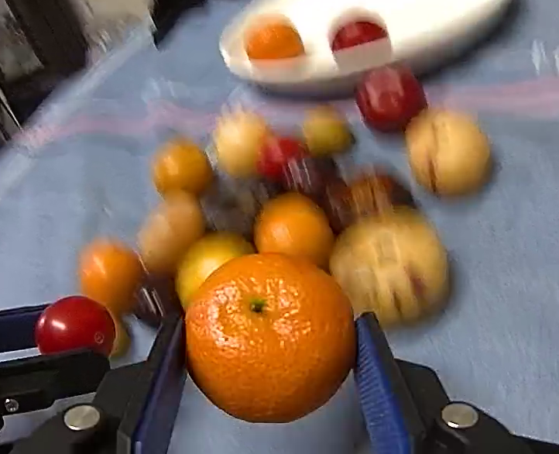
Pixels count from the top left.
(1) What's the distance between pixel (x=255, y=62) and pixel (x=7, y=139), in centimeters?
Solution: 200.0 centimeters.
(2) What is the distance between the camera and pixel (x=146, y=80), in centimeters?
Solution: 49.7 centimeters.
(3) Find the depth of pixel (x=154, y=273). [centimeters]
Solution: 23.3 centimeters.
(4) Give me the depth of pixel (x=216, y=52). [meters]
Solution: 0.469 meters.
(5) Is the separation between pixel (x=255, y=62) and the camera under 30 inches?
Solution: Yes.
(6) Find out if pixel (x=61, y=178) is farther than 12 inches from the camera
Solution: Yes.
